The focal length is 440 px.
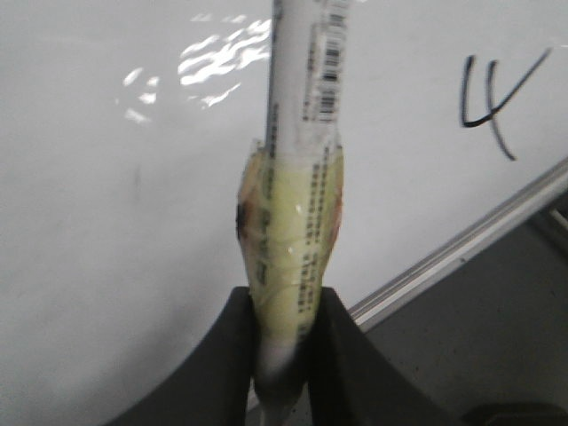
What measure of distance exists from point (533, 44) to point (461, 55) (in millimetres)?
52

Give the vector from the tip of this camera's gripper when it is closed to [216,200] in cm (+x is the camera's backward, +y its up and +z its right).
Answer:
(-8.5, 3.1, -3.1)

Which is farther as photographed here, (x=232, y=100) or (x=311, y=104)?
(x=232, y=100)

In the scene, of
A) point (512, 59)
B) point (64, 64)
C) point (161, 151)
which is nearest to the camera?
point (64, 64)

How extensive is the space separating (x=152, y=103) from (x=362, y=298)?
0.157 m

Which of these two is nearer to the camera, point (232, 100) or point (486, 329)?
point (232, 100)

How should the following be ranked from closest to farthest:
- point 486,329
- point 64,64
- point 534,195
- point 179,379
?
point 179,379 < point 64,64 < point 534,195 < point 486,329

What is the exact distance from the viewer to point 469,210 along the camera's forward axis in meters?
0.265

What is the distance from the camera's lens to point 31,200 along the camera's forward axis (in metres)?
0.171

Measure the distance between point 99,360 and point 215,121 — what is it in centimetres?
12.2

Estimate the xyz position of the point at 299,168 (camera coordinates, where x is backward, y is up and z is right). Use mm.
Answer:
(-86, 5, 3)

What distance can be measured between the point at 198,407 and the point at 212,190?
5.55 inches

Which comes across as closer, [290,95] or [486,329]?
[290,95]

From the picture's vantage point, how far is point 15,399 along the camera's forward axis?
0.637 feet

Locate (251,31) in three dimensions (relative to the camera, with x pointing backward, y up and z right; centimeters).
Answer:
(-18.7, 7.0, -1.4)

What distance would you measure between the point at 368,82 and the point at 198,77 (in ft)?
0.274

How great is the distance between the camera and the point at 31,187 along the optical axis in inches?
6.69

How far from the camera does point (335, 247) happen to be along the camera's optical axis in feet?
0.773

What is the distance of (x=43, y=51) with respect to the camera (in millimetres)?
160

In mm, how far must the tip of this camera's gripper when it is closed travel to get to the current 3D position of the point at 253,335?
24

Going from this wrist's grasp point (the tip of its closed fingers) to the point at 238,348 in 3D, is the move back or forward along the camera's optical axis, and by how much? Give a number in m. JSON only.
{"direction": "back", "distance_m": 0.034}

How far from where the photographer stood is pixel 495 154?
26.1 centimetres

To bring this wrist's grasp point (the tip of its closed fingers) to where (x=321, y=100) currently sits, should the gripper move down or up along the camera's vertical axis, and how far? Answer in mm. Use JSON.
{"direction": "up", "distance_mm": 51}

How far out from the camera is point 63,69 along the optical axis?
0.540 feet

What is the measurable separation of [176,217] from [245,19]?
9.0 centimetres

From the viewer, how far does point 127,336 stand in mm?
204

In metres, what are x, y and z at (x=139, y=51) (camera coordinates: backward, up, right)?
(-0.173, 0.056, -0.057)
